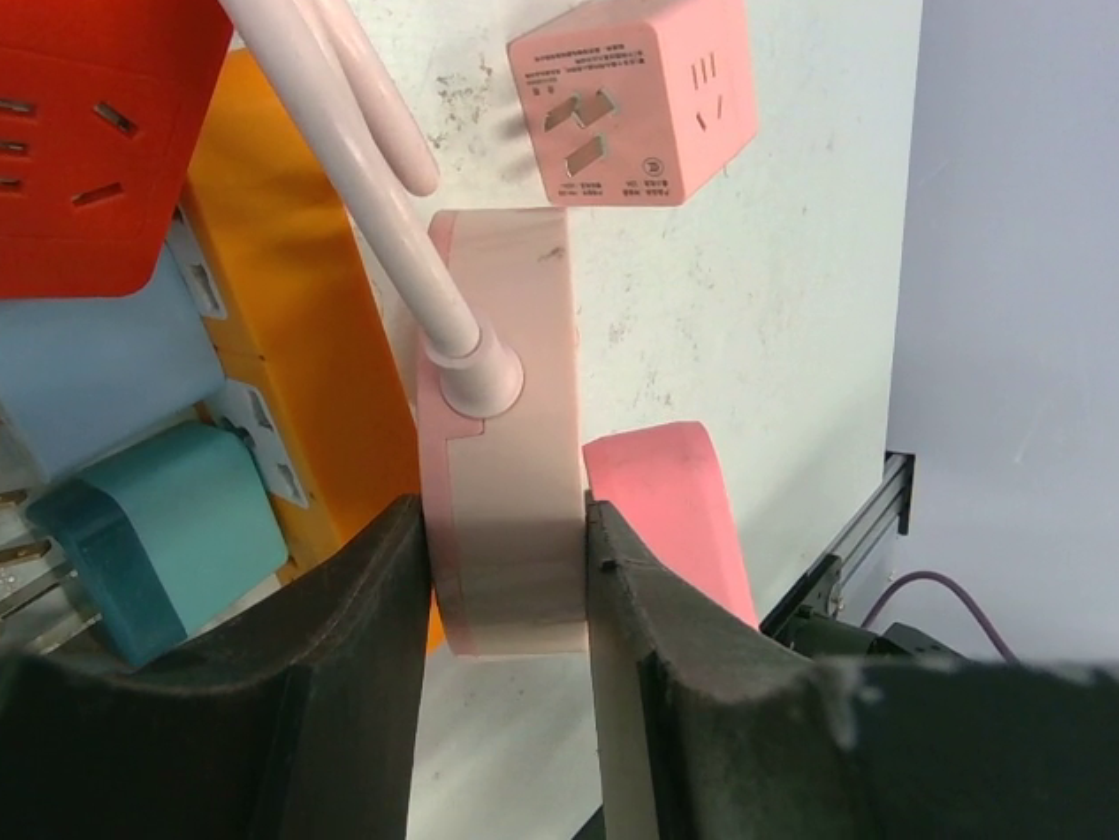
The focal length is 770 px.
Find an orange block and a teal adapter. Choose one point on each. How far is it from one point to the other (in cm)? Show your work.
Orange block: pixel (292, 347), depth ~ 16.2 cm
Teal adapter: pixel (161, 529), depth ~ 17.0 cm
Offset in the image plane ~ 5.1 cm
Depth offset = 17.0 - 16.2 = 0.8 cm
Distance = sqrt(offset in the image plane**2 + depth offset**2) = sqrt(5.1**2 + 0.8**2) = 5.2 cm
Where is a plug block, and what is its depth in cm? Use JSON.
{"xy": [669, 513], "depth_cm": 17.8}
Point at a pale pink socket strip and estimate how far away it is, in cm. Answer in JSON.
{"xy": [499, 381], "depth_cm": 12.3}
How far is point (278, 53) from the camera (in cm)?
8.3
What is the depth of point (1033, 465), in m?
0.71
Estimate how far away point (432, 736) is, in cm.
29.4
